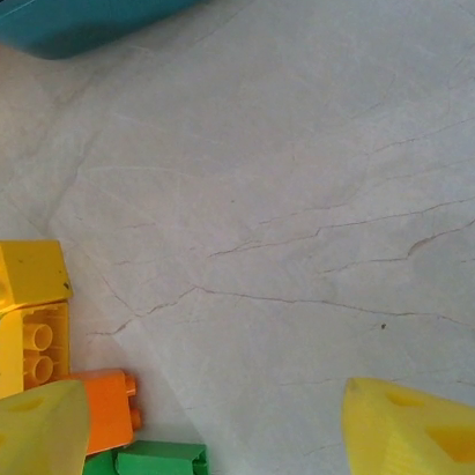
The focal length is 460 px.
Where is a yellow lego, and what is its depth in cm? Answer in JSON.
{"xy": [7, 276], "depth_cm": 20.6}
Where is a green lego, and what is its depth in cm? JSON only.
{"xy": [161, 473], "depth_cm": 19.5}
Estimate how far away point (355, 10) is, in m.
0.178
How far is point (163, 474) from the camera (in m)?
0.194
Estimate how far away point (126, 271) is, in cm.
22.3
